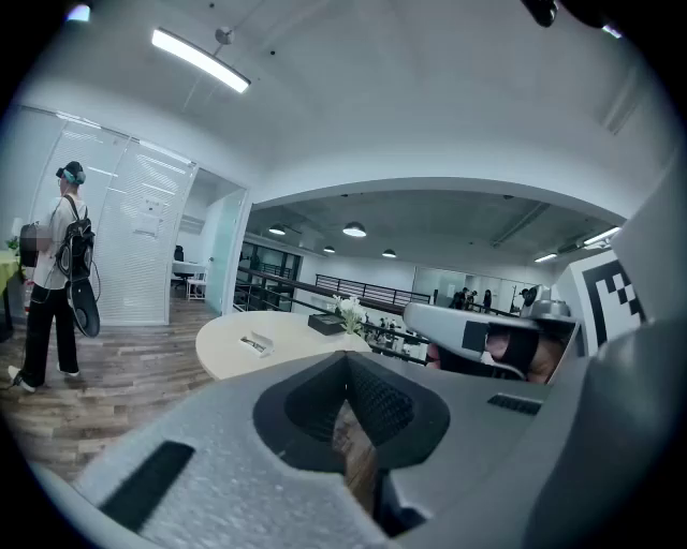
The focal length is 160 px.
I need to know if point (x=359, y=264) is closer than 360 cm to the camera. no
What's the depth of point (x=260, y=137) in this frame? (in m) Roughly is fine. 2.20
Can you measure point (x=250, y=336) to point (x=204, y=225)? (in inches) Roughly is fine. 197
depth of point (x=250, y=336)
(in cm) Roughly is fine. 74
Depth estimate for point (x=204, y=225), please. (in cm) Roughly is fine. 378
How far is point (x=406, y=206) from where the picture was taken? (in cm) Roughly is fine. 410
